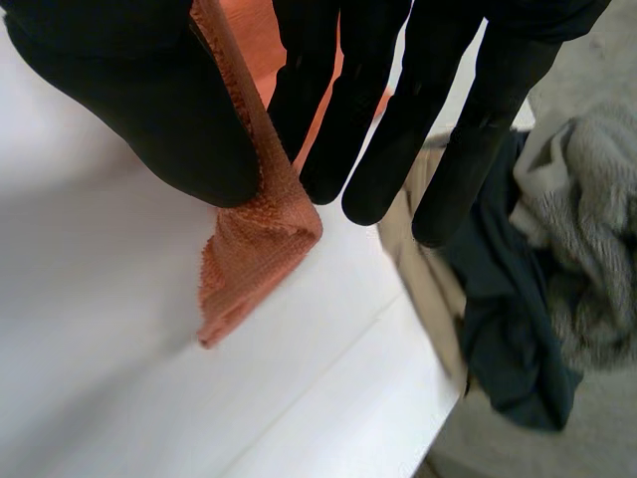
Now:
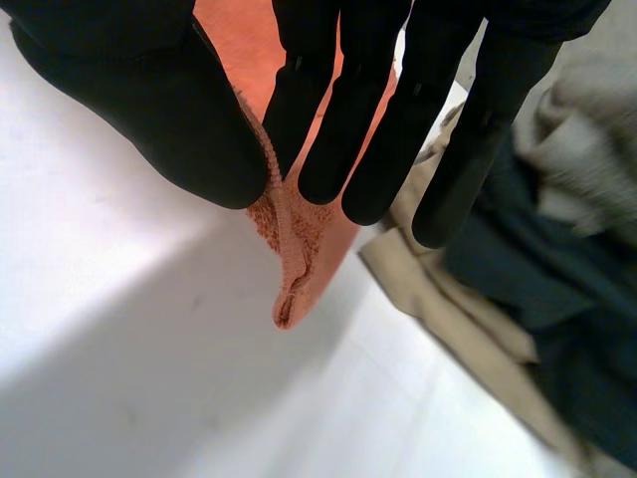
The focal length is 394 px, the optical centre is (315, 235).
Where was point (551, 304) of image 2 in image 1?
[488, 282]
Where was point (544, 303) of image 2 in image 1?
[484, 280]
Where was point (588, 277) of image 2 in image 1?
[519, 274]
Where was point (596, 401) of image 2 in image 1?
[488, 354]
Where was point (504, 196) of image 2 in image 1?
[489, 198]
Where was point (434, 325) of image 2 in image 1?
[404, 268]
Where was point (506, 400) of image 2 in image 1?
[431, 336]
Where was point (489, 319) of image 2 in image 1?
[444, 278]
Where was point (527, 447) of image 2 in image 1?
[432, 370]
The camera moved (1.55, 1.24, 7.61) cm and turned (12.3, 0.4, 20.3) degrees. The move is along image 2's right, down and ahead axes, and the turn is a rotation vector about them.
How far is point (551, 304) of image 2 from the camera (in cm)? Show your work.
In image 1: (488, 282)
Lens distortion: small
With the camera's turn undone = (488, 282) rotated by (-12.3, -0.4, -20.3) degrees = (511, 303)
Parallax in x = 511 - 551 = -40 px
Pixels from centre = 511 - 315 = 196 px
Depth = (focal length * move right - pixels from centre * move ahead) / parallax = (394 * 1.55 - 196 * 7.61) / (-40) = (610.7 - 1491.56) / (-40) = -880.86 / (-40) = 22.0 cm
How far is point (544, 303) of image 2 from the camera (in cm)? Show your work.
In image 1: (484, 280)
Lens distortion: small
With the camera's turn undone = (484, 280) rotated by (-12.3, -0.4, -20.3) degrees = (506, 303)
Parallax in x = 506 - 544 = -38 px
Pixels from centre = 506 - 315 = 191 px
Depth = (focal length * move right - pixels from centre * move ahead) / parallax = (394 * 1.55 - 191 * 7.61) / (-38) = (610.7 - 1453.51) / (-38) = -842.81 / (-38) = 22.2 cm
